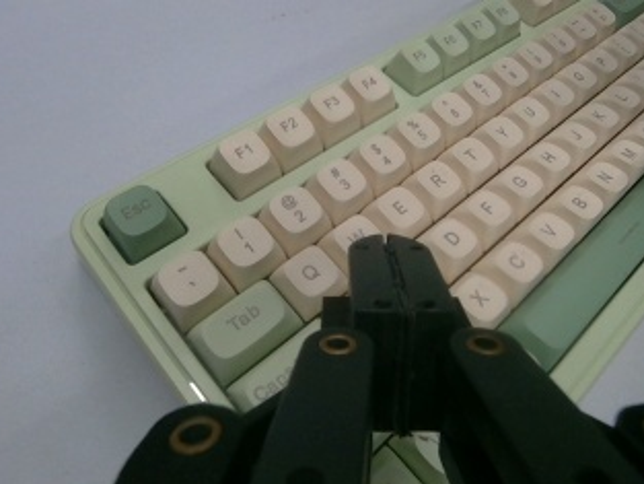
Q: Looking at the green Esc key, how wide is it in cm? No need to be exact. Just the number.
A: 2
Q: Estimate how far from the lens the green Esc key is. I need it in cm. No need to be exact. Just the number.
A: 13
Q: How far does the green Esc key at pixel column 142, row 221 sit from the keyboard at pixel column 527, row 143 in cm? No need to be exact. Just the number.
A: 14
